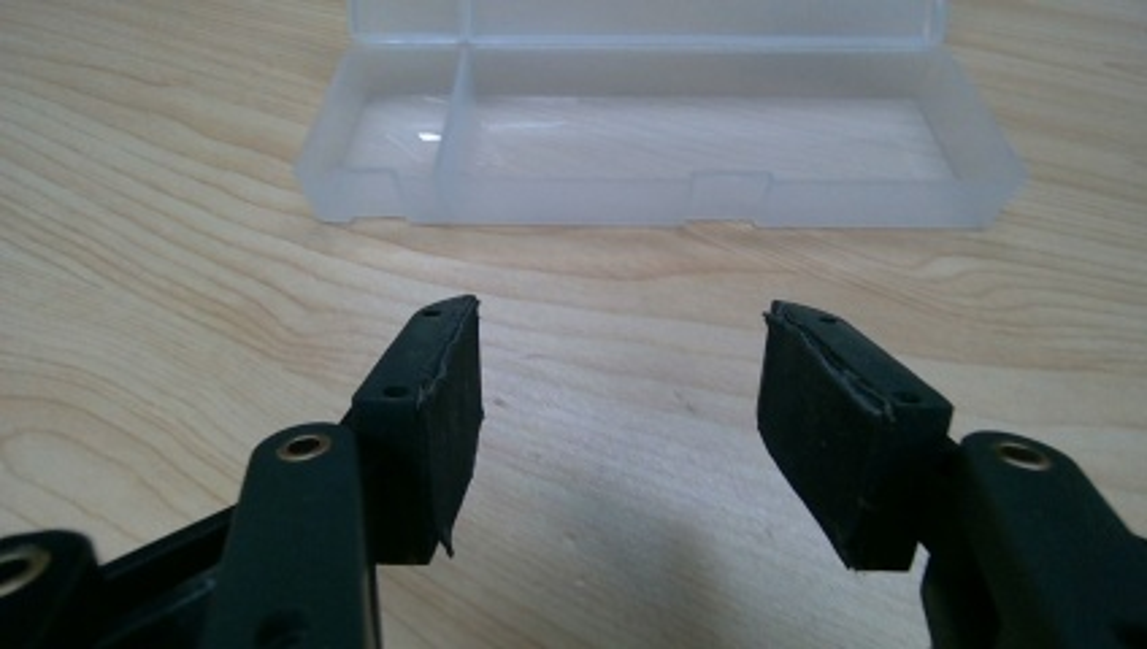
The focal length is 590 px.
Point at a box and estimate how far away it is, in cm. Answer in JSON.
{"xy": [520, 112], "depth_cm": 21.7}
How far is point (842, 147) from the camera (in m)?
0.20
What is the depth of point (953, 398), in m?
0.15
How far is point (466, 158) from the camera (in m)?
0.20
